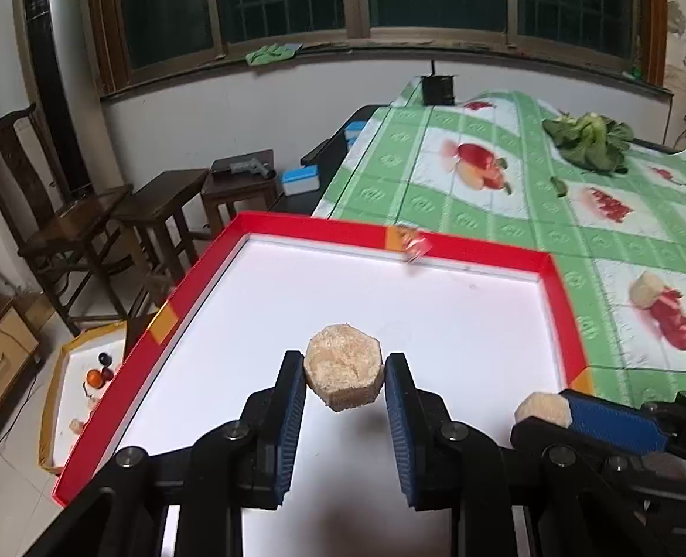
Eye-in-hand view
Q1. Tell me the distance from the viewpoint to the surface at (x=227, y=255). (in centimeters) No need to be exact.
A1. That's 27 centimeters.

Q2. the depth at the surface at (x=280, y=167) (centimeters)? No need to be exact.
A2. 151 centimeters from the camera.

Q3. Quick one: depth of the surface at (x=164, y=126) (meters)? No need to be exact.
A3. It's 1.47 meters away.

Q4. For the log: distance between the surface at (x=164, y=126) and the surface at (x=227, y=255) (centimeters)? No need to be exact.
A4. Straight line: 158 centimeters.

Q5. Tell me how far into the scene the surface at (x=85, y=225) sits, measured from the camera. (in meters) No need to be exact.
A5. 1.06 meters, roughly.

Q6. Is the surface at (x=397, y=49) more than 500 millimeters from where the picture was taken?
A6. yep

